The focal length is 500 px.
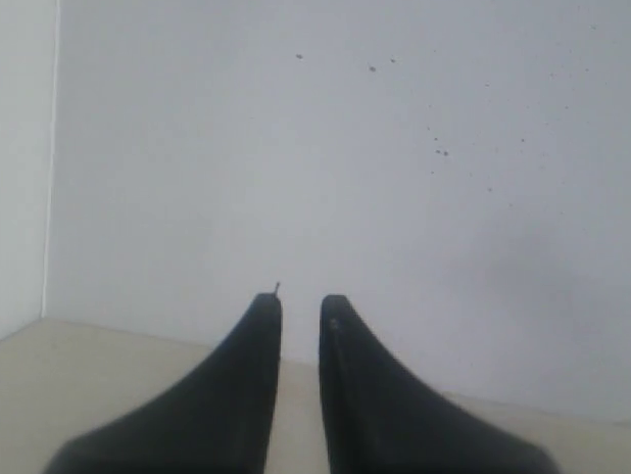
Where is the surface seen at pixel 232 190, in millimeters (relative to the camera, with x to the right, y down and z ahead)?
(-98, -55, 587)

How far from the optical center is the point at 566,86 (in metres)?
0.54

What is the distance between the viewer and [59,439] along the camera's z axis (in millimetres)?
467

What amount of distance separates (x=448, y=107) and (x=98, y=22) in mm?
395

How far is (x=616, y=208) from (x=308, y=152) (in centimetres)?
35.2

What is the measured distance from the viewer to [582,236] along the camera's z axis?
0.59 m

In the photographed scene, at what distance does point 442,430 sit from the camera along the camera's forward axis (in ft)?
0.23

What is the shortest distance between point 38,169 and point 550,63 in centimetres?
57.8

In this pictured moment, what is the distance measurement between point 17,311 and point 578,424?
687 mm

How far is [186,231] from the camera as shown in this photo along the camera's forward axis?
603mm

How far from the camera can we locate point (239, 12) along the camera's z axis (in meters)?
0.53

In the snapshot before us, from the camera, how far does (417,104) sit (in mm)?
550

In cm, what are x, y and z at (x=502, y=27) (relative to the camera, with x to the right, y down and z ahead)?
(19.7, -22.1, 52.5)

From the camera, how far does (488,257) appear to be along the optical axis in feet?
1.97

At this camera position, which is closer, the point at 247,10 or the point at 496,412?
the point at 247,10

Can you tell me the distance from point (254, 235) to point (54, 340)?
0.950 ft

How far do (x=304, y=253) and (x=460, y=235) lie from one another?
18.5cm

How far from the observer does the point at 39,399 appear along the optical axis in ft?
1.70

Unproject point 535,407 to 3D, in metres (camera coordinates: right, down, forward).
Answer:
(0.273, 0.210, 0.644)

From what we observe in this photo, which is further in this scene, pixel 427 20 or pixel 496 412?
pixel 496 412
